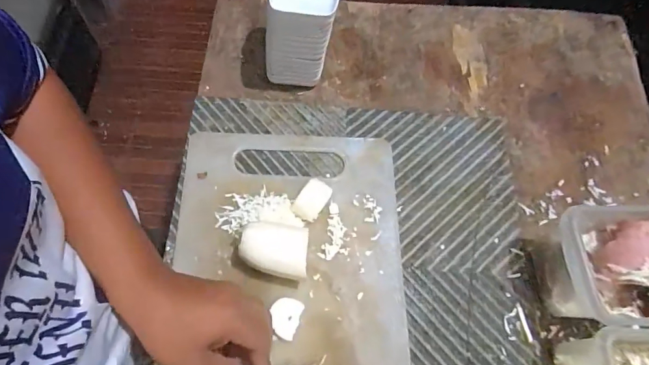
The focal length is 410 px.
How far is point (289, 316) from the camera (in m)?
0.425
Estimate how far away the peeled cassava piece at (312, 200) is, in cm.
46.9
